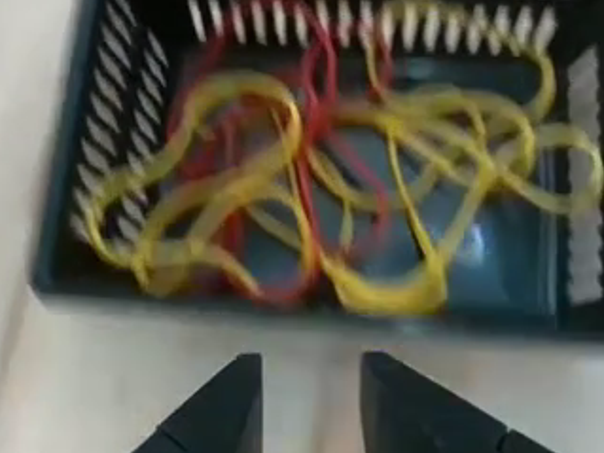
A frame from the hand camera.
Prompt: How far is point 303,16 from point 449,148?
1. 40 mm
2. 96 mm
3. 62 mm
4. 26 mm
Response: 3.

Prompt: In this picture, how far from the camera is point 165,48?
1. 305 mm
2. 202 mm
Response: 2.

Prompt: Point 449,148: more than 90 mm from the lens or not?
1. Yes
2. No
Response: 1.

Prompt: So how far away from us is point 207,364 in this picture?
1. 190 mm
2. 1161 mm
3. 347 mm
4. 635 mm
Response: 1.

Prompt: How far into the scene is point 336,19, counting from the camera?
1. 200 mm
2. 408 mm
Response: 1.

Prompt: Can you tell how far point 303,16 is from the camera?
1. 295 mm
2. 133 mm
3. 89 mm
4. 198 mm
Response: 4.

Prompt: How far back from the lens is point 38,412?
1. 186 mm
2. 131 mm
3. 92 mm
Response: 1.

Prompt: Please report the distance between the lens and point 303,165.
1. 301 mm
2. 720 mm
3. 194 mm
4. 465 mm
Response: 3.

